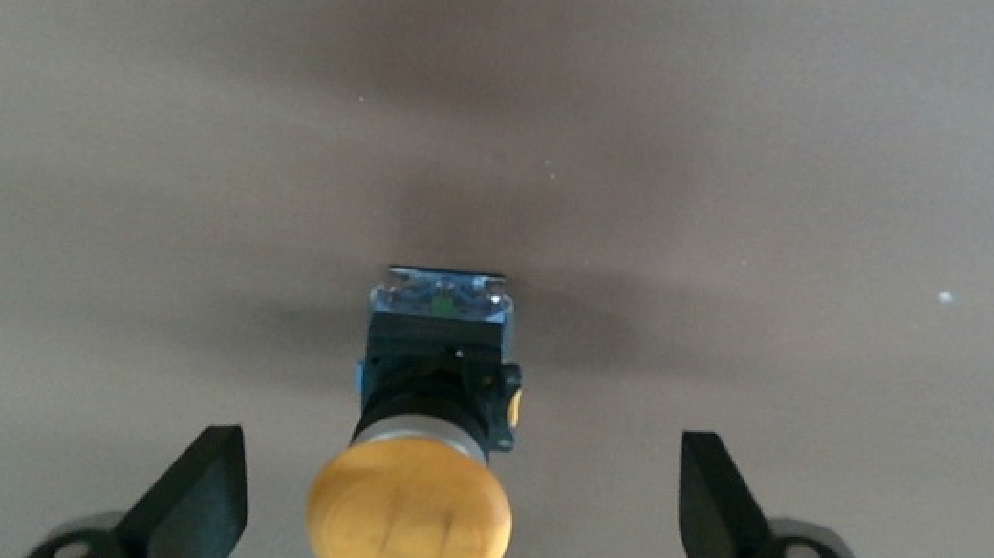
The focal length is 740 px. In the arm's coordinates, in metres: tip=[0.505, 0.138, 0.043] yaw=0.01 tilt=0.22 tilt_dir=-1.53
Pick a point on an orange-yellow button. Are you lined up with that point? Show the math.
Orange-yellow button: pixel (411, 532)
Where the gripper would land: (470, 449)
Offset right in the picture ≈ -0.009 m
Offset up in the picture ≈ 0.008 m, ignoring height (the point only appears below the landing spot because of the viewpoint)
Picture right, in the arm's axes = (cos(yaw), sin(yaw)) = (cos(0.01), sin(0.01)) = (1.000, 0.010)
Picture up, in the arm's axes = (-sin(yaw), cos(yaw)) = (-0.010, 1.000)
Move = offset right × picture right + offset up × picture up = -0.009 × (1.000, 0.010) + 0.008 × (-0.010, 1.000) = (-0.009, 0.008) m
Goal = tip + move = (0.505, 0.138) + (-0.009, 0.008) = (0.496, 0.146) m
Distance to move = √((-0.009)² + 0.008²) = 0.012 m
Lined up (within 0.02 m)? 0.012 < 0.02, so yes
